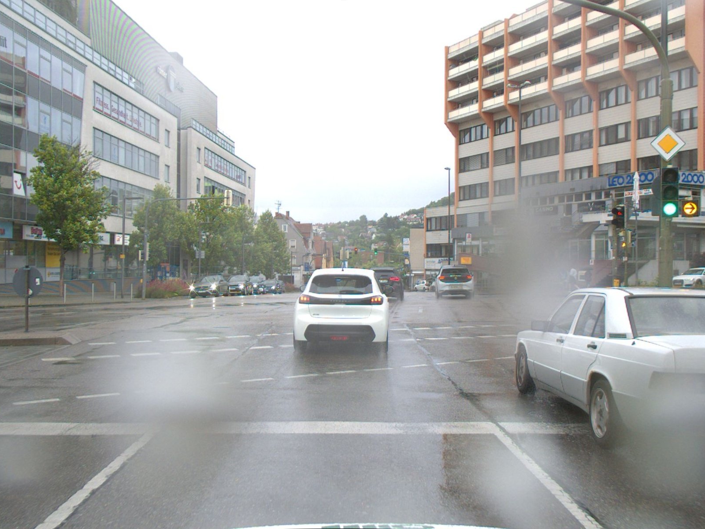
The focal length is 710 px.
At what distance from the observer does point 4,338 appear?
43.4ft

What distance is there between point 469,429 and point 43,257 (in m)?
51.7

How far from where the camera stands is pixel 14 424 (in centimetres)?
682

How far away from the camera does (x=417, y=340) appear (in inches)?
569

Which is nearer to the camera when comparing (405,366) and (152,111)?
(405,366)

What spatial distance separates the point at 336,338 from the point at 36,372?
15.0 feet

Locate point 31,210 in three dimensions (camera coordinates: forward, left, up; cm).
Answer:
(4663, 2117, 337)

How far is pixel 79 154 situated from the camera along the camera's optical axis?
45.8 meters

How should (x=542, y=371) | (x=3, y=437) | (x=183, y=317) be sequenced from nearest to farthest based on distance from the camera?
(x=3, y=437) < (x=542, y=371) < (x=183, y=317)

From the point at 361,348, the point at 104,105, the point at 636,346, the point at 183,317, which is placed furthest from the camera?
the point at 104,105

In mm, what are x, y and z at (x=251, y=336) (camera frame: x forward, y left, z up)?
(15152, 2154, -1452)

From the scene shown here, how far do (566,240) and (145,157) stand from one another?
40645mm

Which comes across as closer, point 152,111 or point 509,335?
point 509,335

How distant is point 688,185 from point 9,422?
67343 millimetres

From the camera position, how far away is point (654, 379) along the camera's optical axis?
551 centimetres

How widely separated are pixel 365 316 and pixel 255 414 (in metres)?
4.62

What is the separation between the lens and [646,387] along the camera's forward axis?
18.4 feet

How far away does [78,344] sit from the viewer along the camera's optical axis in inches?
527

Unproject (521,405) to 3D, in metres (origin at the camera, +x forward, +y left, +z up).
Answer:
(8.07, -1.91, -1.52)

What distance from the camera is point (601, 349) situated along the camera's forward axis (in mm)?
6481

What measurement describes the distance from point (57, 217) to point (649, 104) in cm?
5630

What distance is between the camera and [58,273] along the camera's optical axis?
54274mm

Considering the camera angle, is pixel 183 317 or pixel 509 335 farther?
pixel 183 317
